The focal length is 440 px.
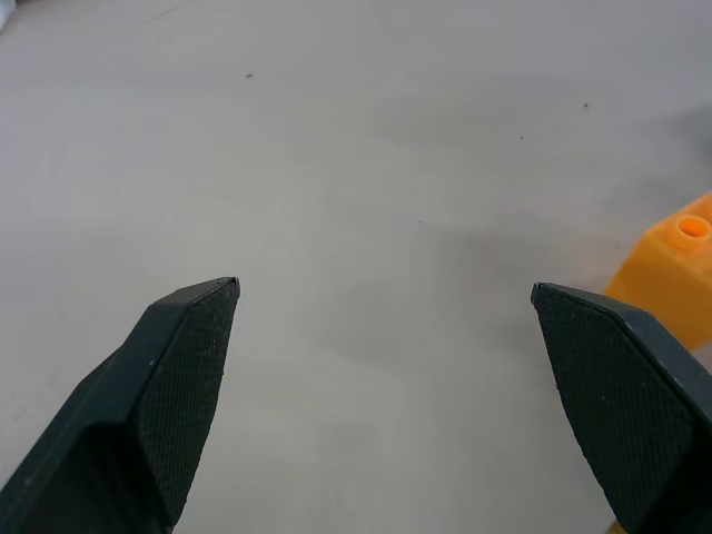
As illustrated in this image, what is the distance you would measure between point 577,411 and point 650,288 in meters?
0.084

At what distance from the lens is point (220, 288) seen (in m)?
0.090

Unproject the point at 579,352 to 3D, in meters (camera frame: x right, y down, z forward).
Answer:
(0.042, 0.016, 0.081)

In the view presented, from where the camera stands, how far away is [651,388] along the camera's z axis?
6.3cm

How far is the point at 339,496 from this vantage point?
109 millimetres

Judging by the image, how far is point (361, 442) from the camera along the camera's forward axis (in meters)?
0.123

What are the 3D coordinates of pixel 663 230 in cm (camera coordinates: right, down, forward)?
(9.7, -1.2, 13.7)

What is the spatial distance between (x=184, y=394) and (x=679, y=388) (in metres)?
0.072

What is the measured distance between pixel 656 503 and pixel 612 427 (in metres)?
0.012

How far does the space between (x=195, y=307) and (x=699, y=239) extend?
0.470 ft

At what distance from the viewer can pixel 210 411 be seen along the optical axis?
0.268 feet

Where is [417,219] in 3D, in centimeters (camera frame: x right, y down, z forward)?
(2.7, -2.1, 19.1)

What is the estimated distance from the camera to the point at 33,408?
0.162 meters

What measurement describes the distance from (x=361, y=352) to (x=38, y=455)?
0.105 metres

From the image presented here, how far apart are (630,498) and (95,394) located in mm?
81

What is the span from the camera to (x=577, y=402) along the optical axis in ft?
0.266

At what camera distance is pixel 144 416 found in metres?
0.059

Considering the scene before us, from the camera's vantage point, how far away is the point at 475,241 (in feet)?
0.581
